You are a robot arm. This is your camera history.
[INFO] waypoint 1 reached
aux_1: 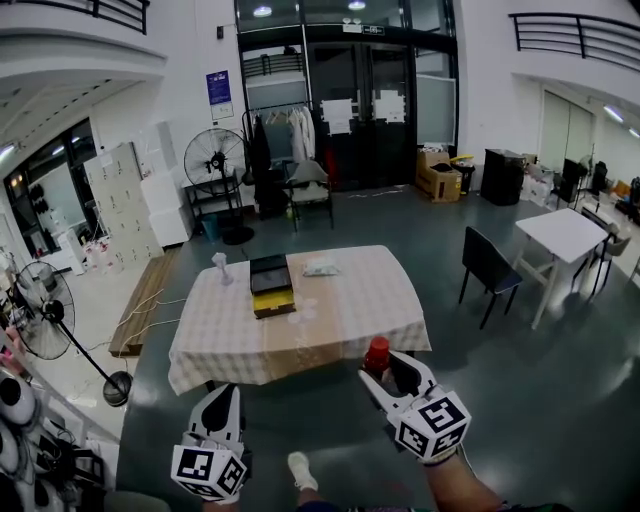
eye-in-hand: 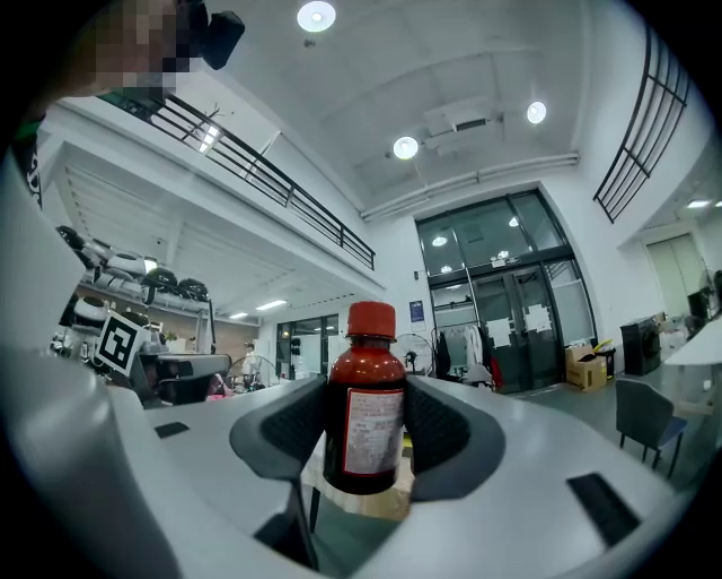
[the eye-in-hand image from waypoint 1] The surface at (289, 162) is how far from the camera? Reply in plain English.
I'd say 2.74 meters.
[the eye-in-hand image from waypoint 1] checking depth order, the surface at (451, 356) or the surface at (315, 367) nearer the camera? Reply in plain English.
The surface at (451, 356).
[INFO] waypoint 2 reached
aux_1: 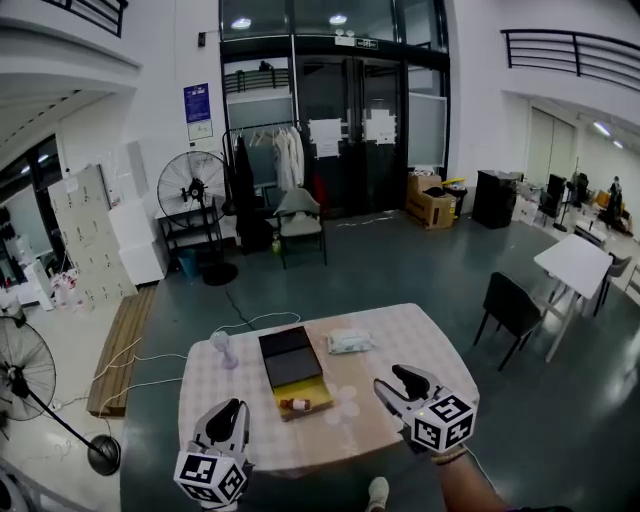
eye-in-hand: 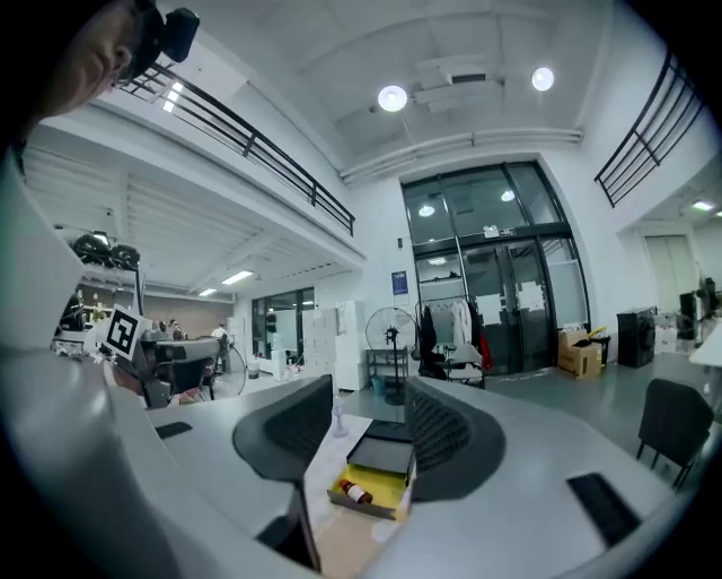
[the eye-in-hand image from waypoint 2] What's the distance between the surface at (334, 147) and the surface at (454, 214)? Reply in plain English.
About 3.55 meters.
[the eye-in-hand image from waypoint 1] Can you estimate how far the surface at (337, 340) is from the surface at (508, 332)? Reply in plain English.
Just about 3.99 meters.
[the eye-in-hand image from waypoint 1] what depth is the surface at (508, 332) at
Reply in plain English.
Looks like 3.04 meters.
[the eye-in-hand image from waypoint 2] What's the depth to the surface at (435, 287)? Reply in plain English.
I'd say 3.50 meters.
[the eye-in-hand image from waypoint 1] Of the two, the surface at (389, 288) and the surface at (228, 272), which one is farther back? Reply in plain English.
I think the surface at (389, 288).
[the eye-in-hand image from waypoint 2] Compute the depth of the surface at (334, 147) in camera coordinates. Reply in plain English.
Around 3.68 meters.
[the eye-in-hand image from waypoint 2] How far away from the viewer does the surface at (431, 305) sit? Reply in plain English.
The surface at (431, 305) sits about 3.18 meters away.
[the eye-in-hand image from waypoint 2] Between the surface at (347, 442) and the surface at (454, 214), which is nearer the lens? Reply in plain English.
That's the surface at (347, 442).
